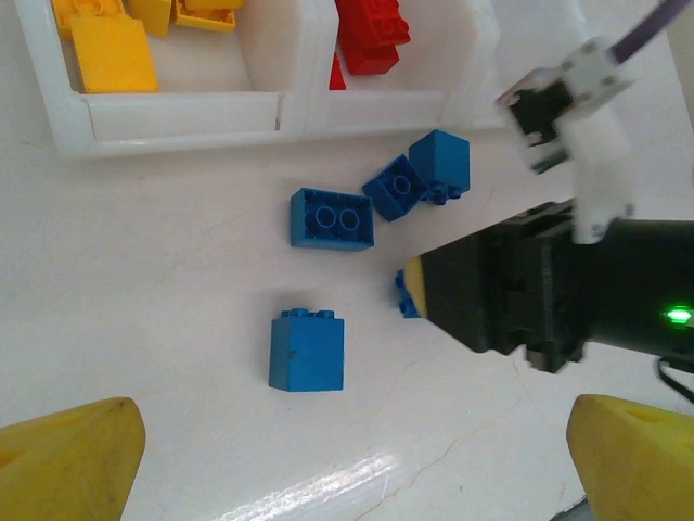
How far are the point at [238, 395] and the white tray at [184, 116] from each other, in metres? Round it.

0.15 meters

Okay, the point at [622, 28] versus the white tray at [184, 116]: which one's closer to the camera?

the white tray at [184, 116]

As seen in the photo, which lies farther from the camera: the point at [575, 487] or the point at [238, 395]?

the point at [575, 487]

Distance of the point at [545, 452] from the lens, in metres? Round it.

0.34 meters

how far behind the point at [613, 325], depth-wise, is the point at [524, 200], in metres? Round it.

0.20 meters

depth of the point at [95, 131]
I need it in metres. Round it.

0.19 meters

